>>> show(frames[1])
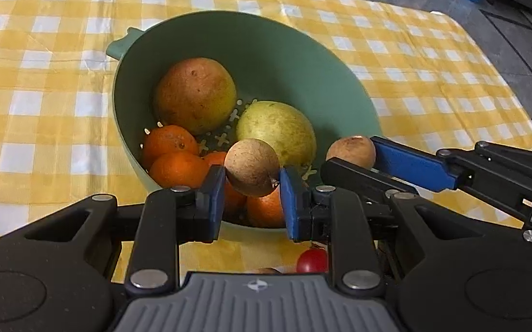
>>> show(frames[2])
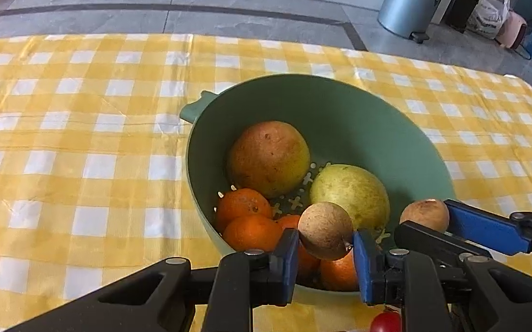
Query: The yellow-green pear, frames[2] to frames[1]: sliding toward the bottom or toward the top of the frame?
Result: Toward the top
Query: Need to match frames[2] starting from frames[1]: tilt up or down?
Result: Up
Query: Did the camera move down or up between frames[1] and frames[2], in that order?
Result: Up
